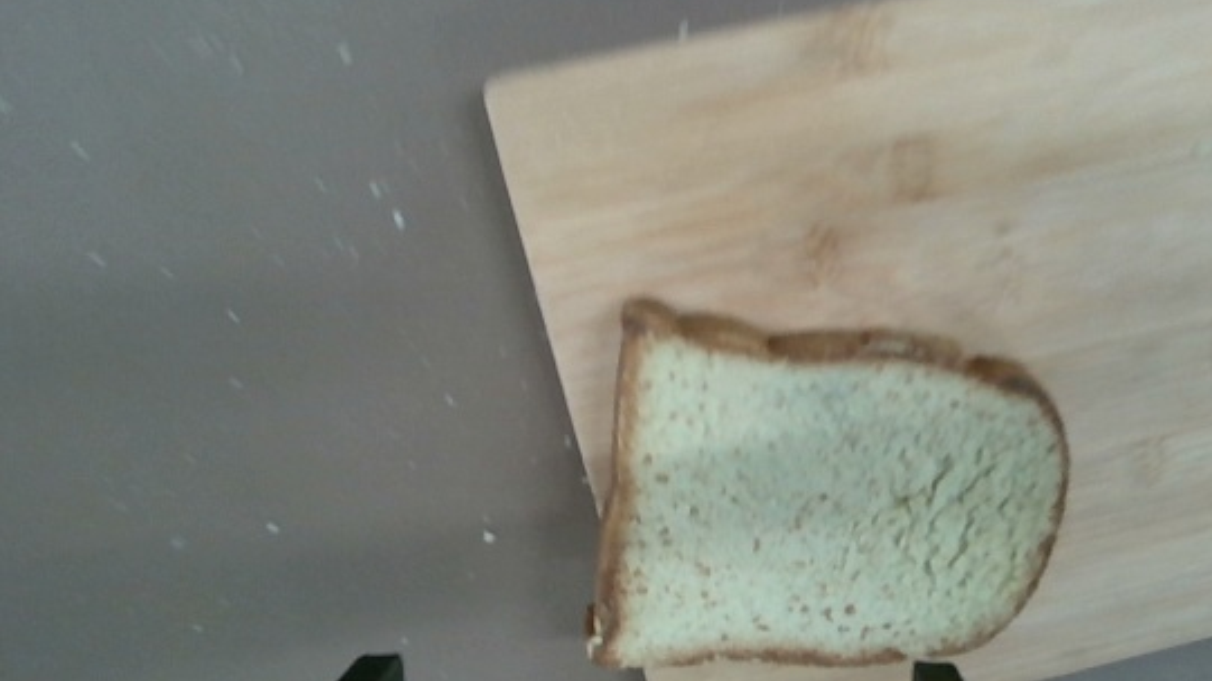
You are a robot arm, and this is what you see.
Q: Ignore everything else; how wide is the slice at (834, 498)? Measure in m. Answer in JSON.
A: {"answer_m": 0.138}
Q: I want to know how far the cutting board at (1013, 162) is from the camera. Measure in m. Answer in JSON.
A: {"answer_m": 0.246}
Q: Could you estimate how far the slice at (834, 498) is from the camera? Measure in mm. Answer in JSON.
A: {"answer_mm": 264}
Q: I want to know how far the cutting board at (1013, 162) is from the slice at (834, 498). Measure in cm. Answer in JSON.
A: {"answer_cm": 11.1}
